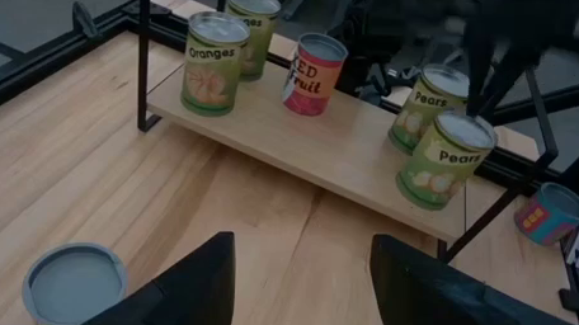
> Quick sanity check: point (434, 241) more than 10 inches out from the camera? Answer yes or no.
Yes
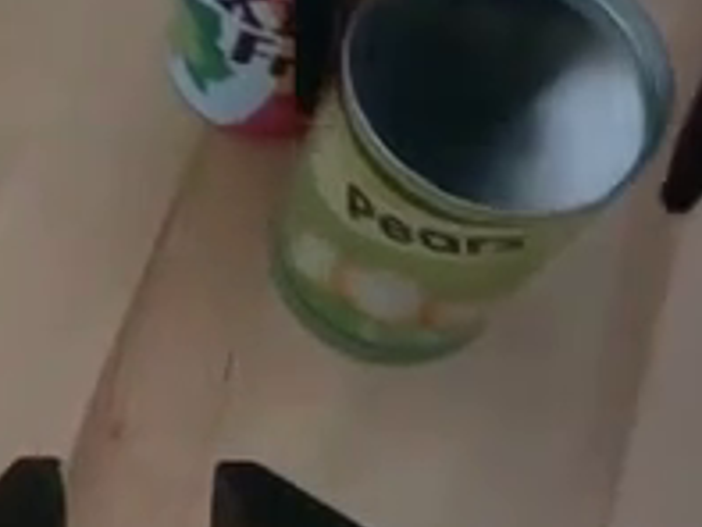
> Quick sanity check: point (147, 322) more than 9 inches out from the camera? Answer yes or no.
Yes
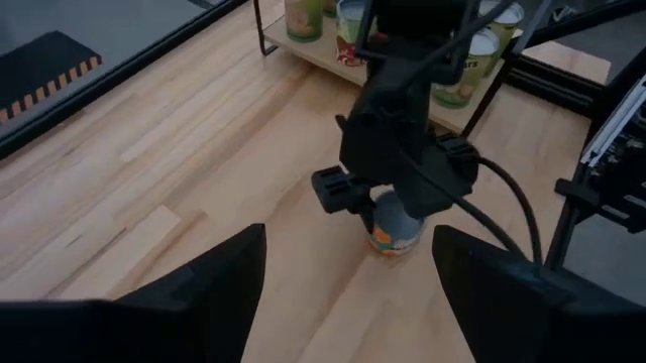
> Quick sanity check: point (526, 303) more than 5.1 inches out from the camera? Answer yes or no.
No
